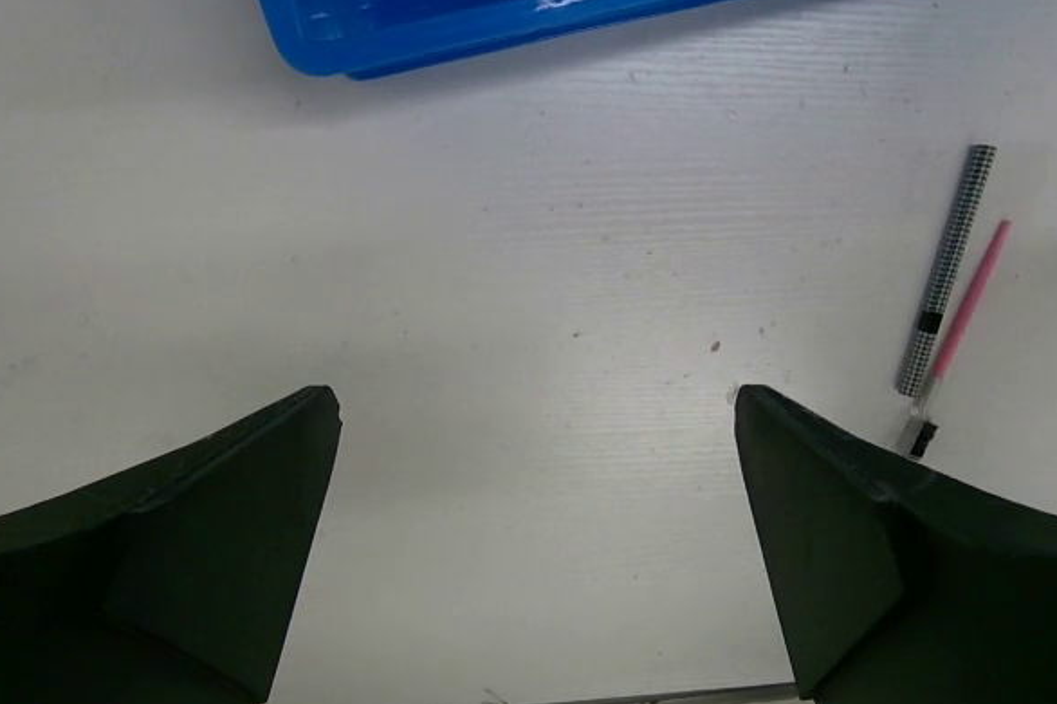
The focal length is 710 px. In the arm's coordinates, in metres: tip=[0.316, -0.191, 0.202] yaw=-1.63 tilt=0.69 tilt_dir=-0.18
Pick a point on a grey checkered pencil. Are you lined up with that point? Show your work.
Grey checkered pencil: at (946, 268)
Spot straight below the gripper: (505, 275)
Offset right in the image ≈ 0.221 m
Offset up in the image ≈ 0.000 m
Image right, in the arm's axes = (cos(yaw), sin(yaw)) = (cos(-1.63), sin(-1.63)) = (-0.059, -0.998)
Image up, in the arm's axes = (-sin(yaw), cos(yaw)) = (0.998, -0.059)
Move = offset right × image right + offset up × image up = 0.221 × (-0.059, -0.998) + 0.000 × (0.998, -0.059) = (-0.013, -0.221) m
Goal = tip + move = (0.316, -0.191) + (-0.013, -0.221) = (0.303, -0.412) m
Length of the move = √((-0.013)² + (-0.221)²) = 0.221 m
Lined up (within 0.02 m)? 0.221 ≥ 0.02, so no
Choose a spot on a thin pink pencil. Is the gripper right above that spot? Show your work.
Thin pink pencil: at (973, 298)
Spot straight below the gripper: (505, 275)
Offset right in the image ≈ 0.238 m
Offset up in the image ≈ -0.016 m
Image right, in the arm's axes = (cos(yaw), sin(yaw)) = (cos(-1.63), sin(-1.63)) = (-0.059, -0.998)
Image up, in the arm's axes = (-sin(yaw), cos(yaw)) = (0.998, -0.059)
Move = offset right × image right + offset up × image up = 0.238 × (-0.059, -0.998) + (-0.016) × (0.998, -0.059) = (-0.030, -0.237) m
Goal = tip + move = (0.316, -0.191) + (-0.030, -0.237) = (0.286, -0.428) m
Length of the move = √((-0.030)² + (-0.237)²) = 0.239 m
Lined up (within 0.02 m)? 0.239 ≥ 0.02, so no
